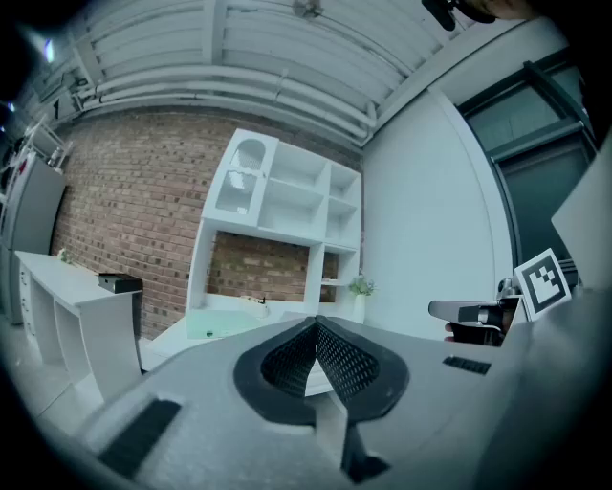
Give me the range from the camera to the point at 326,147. approximately 138.4 cm
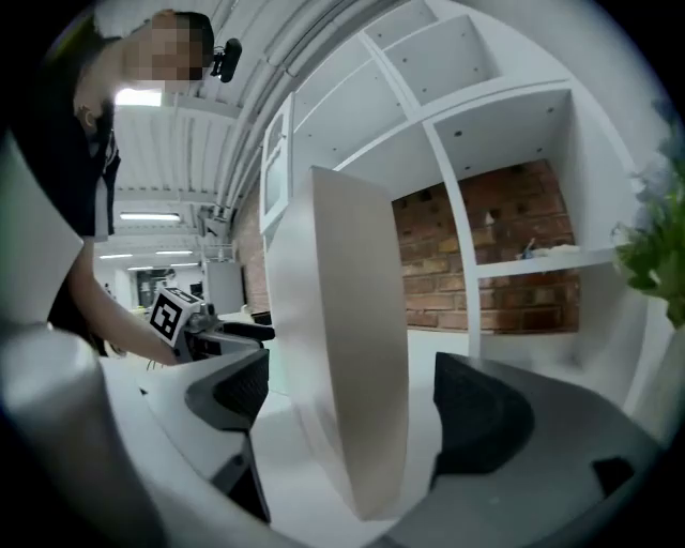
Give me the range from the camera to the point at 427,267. approximately 49.0 cm
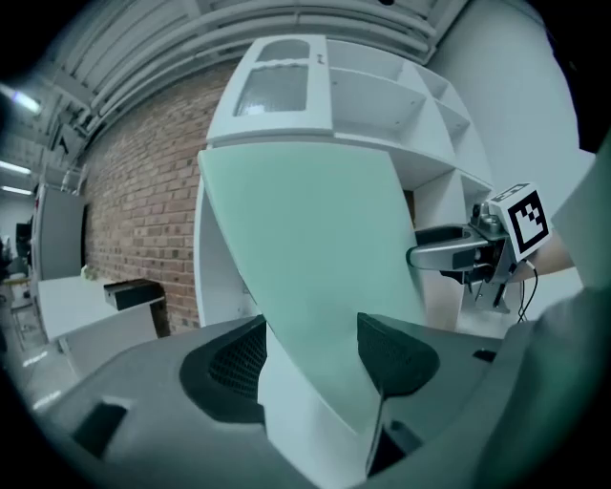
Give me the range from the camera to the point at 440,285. approximately 38.0 cm
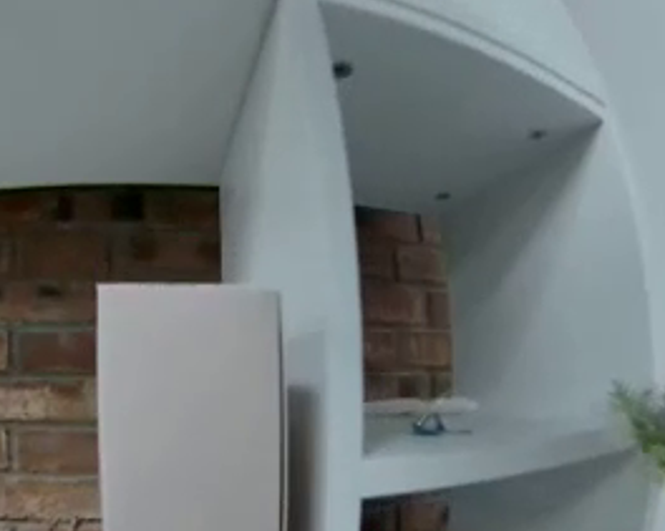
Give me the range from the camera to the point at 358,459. approximately 13.8 cm
